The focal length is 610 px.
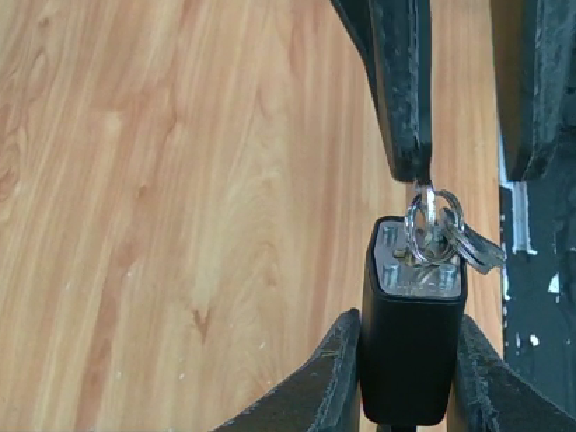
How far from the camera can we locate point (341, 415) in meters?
0.093

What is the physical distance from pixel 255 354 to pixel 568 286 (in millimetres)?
219

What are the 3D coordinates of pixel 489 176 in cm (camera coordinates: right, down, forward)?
(15.1, -3.1, 43.8)

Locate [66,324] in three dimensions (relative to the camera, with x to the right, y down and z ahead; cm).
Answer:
(-14.3, 7.3, 43.4)

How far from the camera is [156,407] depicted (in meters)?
0.402

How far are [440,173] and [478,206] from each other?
0.039m

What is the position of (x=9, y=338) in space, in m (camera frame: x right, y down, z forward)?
(-0.179, 0.082, 0.436)

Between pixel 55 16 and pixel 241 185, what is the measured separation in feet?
0.742

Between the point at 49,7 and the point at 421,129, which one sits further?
the point at 49,7

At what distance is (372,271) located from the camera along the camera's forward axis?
0.370 feet

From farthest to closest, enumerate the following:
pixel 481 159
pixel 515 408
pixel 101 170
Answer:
1. pixel 101 170
2. pixel 481 159
3. pixel 515 408

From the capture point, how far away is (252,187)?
1.509 ft

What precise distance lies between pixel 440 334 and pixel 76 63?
481 mm

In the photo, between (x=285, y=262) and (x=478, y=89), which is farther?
(x=478, y=89)

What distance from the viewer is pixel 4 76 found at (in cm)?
53.0

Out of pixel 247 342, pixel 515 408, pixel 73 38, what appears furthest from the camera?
pixel 73 38

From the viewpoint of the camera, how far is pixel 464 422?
0.098m

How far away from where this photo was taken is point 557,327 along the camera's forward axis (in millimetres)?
383

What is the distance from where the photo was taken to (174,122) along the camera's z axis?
0.492m

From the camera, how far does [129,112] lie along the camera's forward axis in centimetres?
50.1

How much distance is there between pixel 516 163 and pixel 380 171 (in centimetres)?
35.9

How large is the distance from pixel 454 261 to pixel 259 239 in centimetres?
33.4

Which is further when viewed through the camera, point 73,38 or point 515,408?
point 73,38
